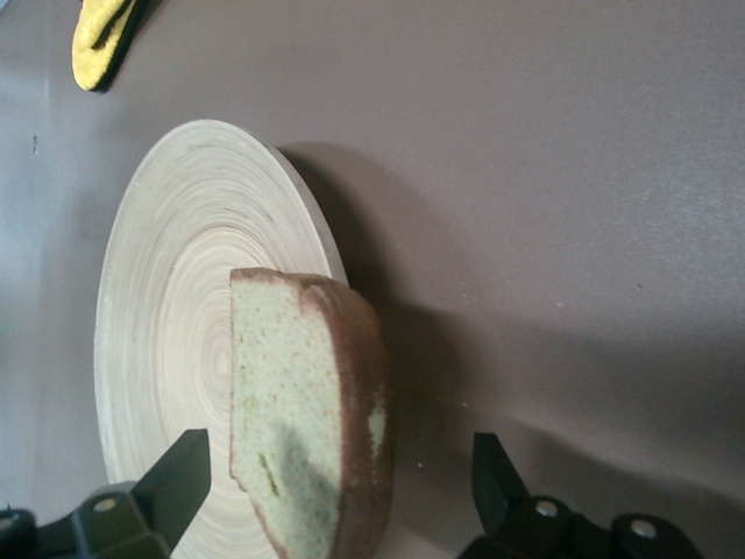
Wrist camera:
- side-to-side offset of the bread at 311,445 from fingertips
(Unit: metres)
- Left: 0.013 metres
